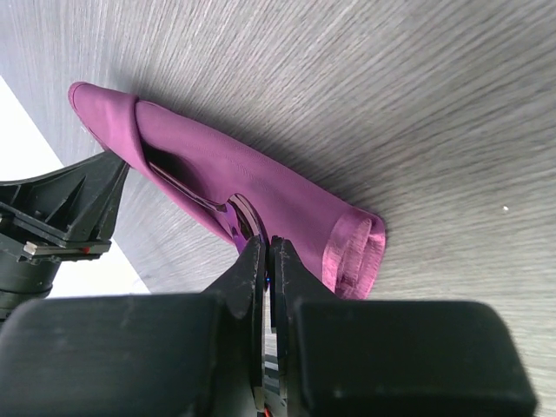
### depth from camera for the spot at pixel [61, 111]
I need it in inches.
Depth: 18 in.

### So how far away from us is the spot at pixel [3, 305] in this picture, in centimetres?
25 cm, roughly.

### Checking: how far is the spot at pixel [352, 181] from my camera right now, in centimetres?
Close to 16 cm.

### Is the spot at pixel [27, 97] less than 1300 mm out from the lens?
Yes.

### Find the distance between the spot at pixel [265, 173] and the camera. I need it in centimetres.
18 cm from the camera.

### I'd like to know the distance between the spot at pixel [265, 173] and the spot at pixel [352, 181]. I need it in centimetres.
Roughly 5 cm in a straight line.

